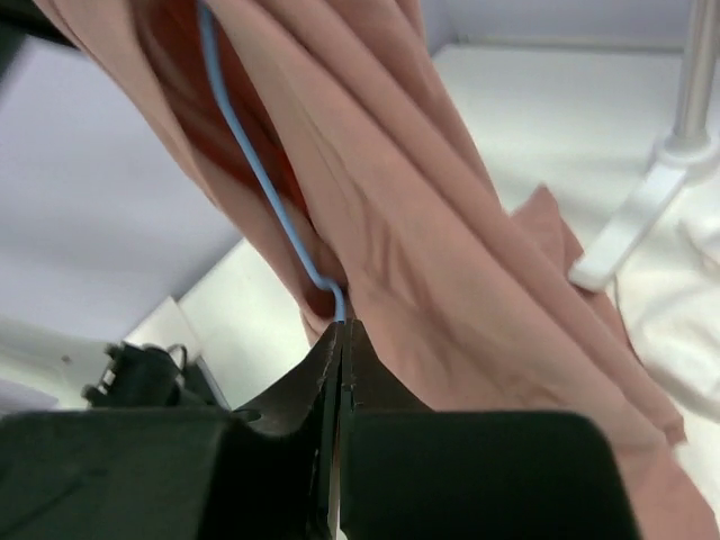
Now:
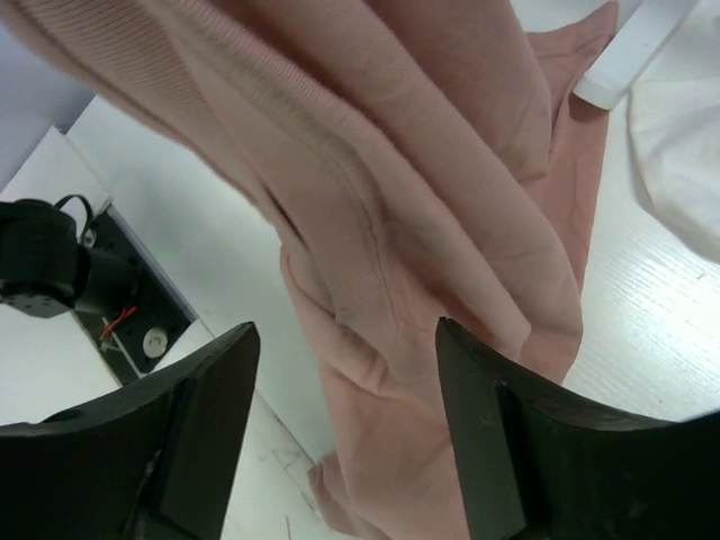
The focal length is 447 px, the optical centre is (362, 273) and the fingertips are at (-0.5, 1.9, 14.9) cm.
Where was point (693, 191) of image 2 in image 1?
[673, 355]
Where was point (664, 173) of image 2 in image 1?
[647, 339]
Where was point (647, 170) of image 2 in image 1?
[634, 337]
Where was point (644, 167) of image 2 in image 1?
[631, 334]
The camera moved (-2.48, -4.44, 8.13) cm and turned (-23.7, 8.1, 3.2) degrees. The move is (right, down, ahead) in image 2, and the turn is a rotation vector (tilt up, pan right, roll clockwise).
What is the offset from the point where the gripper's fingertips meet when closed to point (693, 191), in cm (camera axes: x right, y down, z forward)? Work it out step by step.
Match in image 1: (673, 355)
Lens distortion: small
With the camera's turn undone = (673, 355) rotated by (23.7, -8.1, -3.2) degrees = (590, 153)
Parallax in x = 590 - 693 = -103 px
Pixels from centre = 590 - 362 = 228 px
Depth = (focal length * move right - pixels from centre * move ahead) / parallax = (447 * (-2.48) - 228 * 8.13) / (-103) = (-1108.56 - 1853.64) / (-103) = -2962.2 / (-103) = 28.8 cm
Right of the camera ~ 21.7 cm
Down from the camera ~ -5.3 cm
From the fingertips = (right, down, depth) - fingertips = (21.7, -5.3, 28.8) - (-0.5, 1.9, 14.9) = (22.2, -7.2, 13.9) cm
Is that point where the fingertips would close? no
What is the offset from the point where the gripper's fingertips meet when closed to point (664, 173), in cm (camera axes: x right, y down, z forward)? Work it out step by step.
Match in image 1: (647, 339)
Lens distortion: small
With the camera's turn undone = (647, 339) rotated by (23.7, -8.1, -3.2) degrees = (570, 139)
Parallax in x = 570 - 664 = -94 px
Pixels from centre = 570 - 362 = 208 px
Depth = (focal length * move right - pixels from centre * move ahead) / parallax = (447 * (-2.48) - 208 * 8.13) / (-94) = (-1108.56 - 1691.04) / (-94) = -2799.6 / (-94) = 29.8 cm
Right of the camera ~ 20.5 cm
Down from the camera ~ -6.7 cm
From the fingertips = (right, down, depth) - fingertips = (20.5, -6.7, 29.8) - (-0.5, 1.9, 14.9) = (21.0, -8.6, 14.9) cm
Is that point where the fingertips would close? no
